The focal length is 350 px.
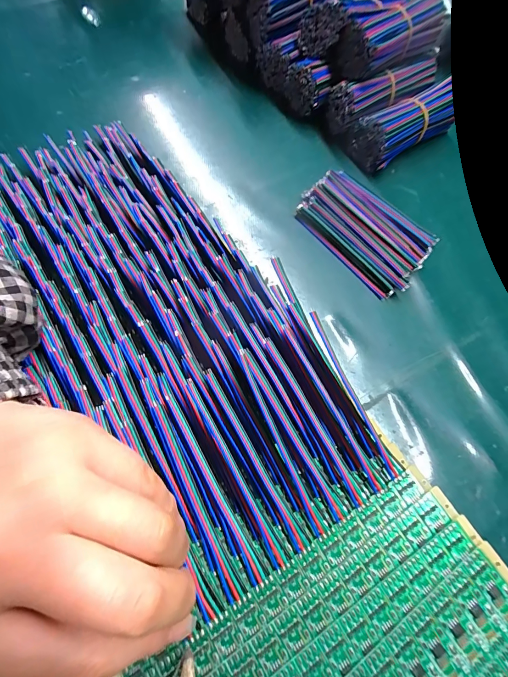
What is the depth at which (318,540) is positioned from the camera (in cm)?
16.9

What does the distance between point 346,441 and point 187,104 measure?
315mm

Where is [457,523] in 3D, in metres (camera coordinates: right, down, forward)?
(0.097, 0.089, 0.171)

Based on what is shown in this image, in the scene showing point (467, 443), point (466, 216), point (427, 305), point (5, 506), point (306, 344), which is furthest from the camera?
point (466, 216)

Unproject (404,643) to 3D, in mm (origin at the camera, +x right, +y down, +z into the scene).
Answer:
(63, 129, 150)

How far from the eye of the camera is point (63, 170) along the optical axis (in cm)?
25.8

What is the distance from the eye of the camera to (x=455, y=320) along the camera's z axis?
0.859 feet

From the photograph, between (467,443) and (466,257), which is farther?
(466,257)

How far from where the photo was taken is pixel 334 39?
0.280m

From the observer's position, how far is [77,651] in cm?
10.7

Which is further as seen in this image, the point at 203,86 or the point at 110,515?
the point at 203,86

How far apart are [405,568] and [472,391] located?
134 mm

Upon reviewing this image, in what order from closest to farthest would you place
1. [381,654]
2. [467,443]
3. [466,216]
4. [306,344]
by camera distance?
[381,654] → [306,344] → [467,443] → [466,216]

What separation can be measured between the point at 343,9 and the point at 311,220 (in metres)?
0.160

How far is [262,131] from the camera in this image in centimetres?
31.4

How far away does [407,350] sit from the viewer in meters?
0.253

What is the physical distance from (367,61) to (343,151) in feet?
0.208

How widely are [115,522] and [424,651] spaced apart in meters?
0.141

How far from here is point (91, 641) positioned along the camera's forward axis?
0.109 m

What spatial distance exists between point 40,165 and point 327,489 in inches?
11.73

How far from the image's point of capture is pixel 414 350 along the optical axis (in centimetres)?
25.3

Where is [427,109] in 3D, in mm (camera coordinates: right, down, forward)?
(142, -188, 286)
